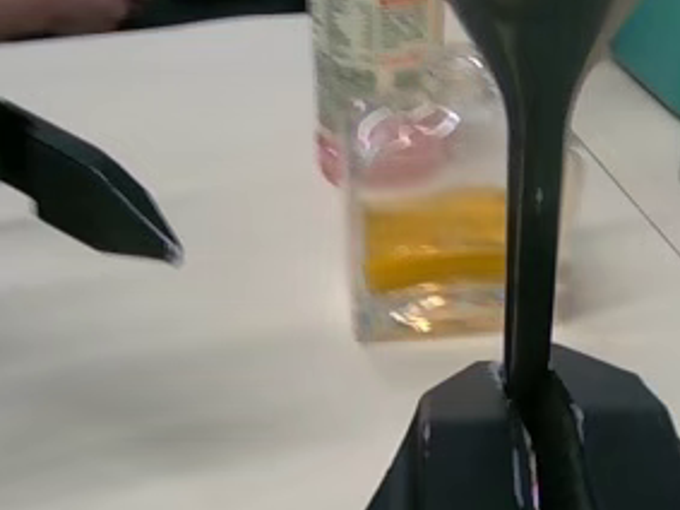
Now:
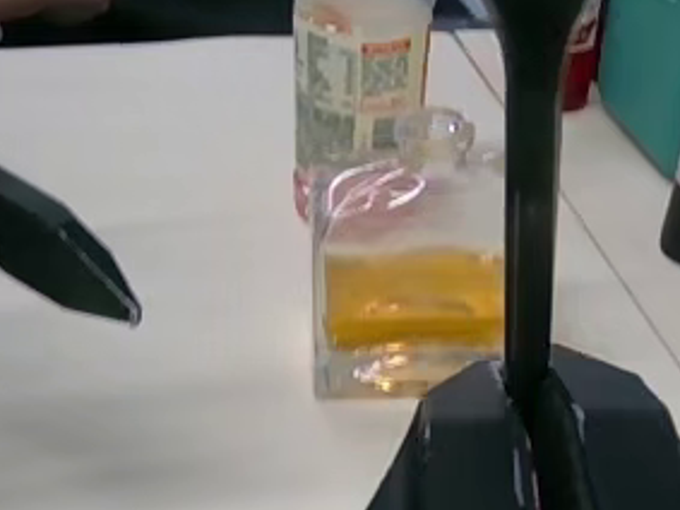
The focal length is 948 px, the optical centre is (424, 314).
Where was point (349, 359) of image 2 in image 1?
[387, 303]
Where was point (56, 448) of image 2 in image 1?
[107, 402]
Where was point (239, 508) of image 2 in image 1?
[292, 447]
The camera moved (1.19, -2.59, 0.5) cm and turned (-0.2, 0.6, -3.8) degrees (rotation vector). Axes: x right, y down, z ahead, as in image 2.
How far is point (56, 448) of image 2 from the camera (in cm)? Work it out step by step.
In image 1: (107, 402)
Lens distortion: small
Without the rotation = (107, 402) rotated by (0.2, -0.6, 3.8) degrees = (91, 377)
Disparity in y = 377 − 448 = -71 px
Pixels from centre = 377 − 314 = 63 px
Depth = (focal length × move down − pixels from centre × move ahead) / disparity = (948 × (-2.59) − 63 × 0.5) / (-71) = (-2455.32 − 31.5) / (-71) = -2486.82 / (-71) = 35.0 cm
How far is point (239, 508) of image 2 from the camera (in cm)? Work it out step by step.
In image 1: (292, 447)
Lens distortion: small
Without the rotation = (292, 447) rotated by (0.2, -0.6, 3.8) degrees = (274, 434)
Disparity in y = 434 − 508 = -74 px
Pixels from centre = 434 − 314 = 120 px
Depth = (focal length × move down − pixels from centre × move ahead) / disparity = (948 × (-2.59) − 120 × 0.5) / (-74) = (-2455.32 − 60) / (-74) = -2515.32 / (-74) = 34.0 cm
